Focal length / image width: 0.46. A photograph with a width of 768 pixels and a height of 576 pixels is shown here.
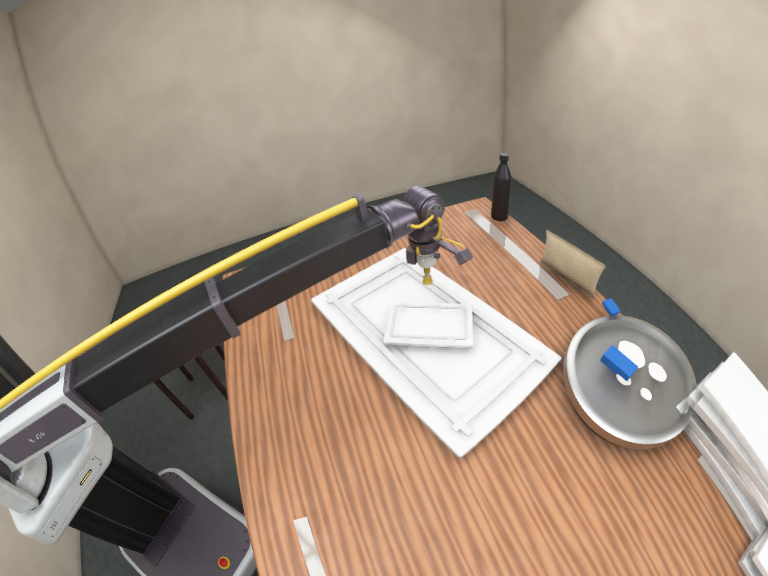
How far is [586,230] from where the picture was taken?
241.5cm

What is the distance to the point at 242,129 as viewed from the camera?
7.338 ft

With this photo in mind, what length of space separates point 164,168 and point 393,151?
183.0 centimetres

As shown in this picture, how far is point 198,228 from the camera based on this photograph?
100.82 inches

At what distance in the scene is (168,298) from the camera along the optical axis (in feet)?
1.506

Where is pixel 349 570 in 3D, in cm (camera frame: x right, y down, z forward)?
(-6.3, 51.7, 50.1)

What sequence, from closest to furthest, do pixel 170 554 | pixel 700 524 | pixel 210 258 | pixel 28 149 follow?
pixel 700 524, pixel 170 554, pixel 28 149, pixel 210 258

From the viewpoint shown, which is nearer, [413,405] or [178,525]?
[413,405]

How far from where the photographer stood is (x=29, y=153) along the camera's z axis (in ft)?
4.505

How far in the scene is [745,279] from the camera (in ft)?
3.972

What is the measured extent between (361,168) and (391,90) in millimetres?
690

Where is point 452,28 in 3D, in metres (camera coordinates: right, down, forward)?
(0.542, -2.055, 2.238)

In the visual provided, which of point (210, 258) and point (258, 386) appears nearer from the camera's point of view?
point (258, 386)

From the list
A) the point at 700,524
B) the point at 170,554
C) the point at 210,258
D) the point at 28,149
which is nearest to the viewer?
the point at 700,524

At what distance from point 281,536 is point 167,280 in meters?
2.550

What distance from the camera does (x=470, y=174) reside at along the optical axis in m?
3.195

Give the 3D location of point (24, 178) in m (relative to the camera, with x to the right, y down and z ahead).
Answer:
(-2.286, -0.696, 1.329)

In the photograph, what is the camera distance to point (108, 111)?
1.719 metres

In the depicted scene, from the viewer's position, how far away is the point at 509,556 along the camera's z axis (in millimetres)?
486

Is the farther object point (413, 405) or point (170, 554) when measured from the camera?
point (170, 554)

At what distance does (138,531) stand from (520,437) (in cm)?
127.2

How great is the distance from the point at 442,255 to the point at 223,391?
1.189 metres

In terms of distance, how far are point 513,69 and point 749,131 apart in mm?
2022
